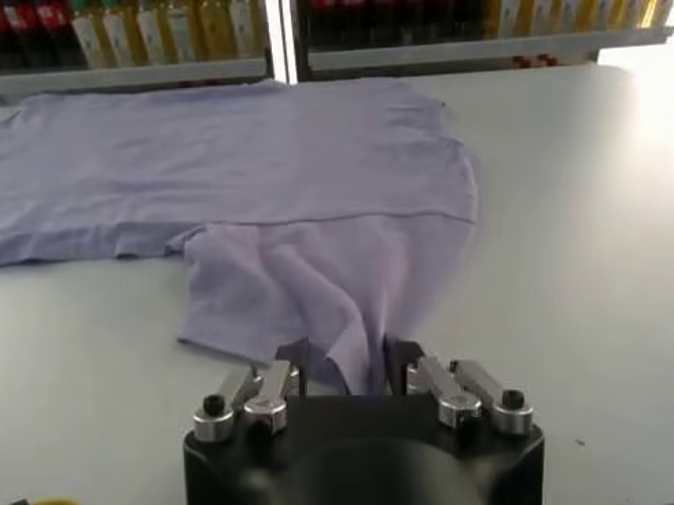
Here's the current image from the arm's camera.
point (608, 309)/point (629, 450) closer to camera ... Point (629, 450).
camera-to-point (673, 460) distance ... 231 mm.
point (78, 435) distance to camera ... 259 mm.
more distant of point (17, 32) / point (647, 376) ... Point (17, 32).
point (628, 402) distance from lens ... 257 mm.
